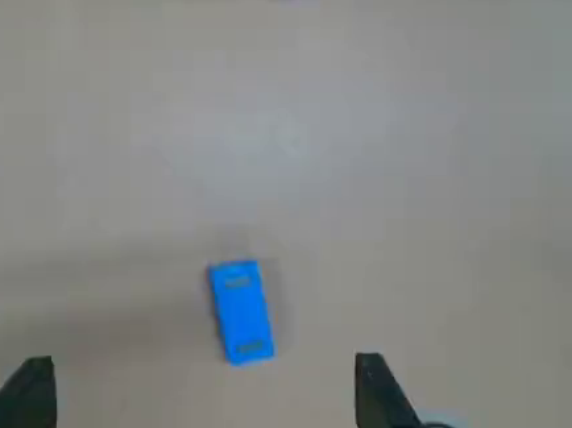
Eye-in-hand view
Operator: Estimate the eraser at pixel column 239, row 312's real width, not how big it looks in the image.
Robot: 59mm
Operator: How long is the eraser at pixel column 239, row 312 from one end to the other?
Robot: 114mm
